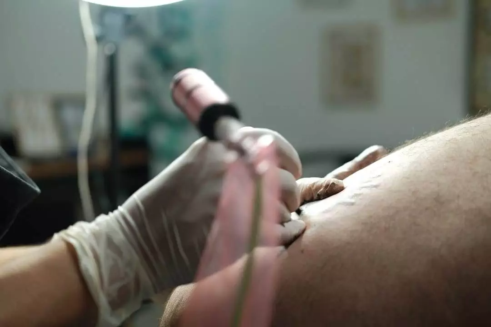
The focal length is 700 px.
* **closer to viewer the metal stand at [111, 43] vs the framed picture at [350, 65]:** The metal stand
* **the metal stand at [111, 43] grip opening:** 3cm
